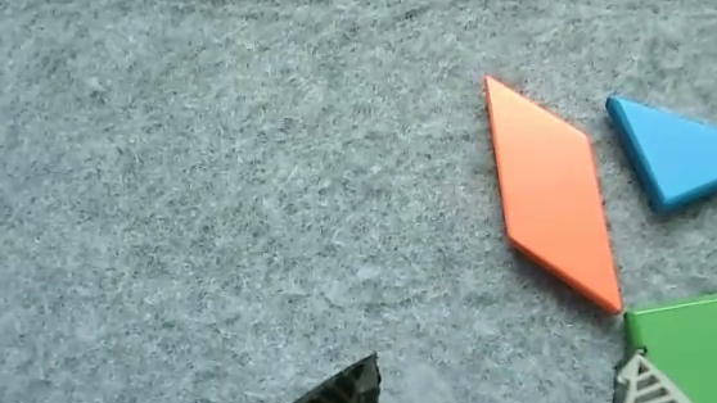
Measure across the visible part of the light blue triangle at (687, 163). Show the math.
Physical size ≈ 2.3 cm
Edges: (674, 207), (700, 123)
Apparent size = √((700 - 674)² + (207 - 123)²) = 88 px
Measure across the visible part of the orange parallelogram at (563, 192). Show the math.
Physical size ≈ 2.4 cm
Edges: (503, 205), (597, 186)
Apparent size = √((597 - 503)² + (205 - 186)²) = 96 px
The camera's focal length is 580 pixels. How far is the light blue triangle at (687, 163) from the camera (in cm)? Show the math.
Distance from the camera = focal length · physical size / apparent size = 580 · 2.3 / 88 = 15.2 cm
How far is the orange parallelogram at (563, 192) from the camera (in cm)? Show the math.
Distance from the camera = focal length · physical size / apparent size = 580 · 2.4 / 96 = 14.5 cm
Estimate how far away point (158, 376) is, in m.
0.173
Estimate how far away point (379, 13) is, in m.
0.183
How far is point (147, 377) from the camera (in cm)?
17.4
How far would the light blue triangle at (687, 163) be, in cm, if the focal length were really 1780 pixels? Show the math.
Distance from the camera = focal length · physical size / apparent size = 1780 · 2.3 / 88 = 46.5 cm
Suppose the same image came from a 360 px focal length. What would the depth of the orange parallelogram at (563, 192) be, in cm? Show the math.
Distance from the camera = focal length · physical size / apparent size = 360 · 2.4 / 96 = 9.0 cm
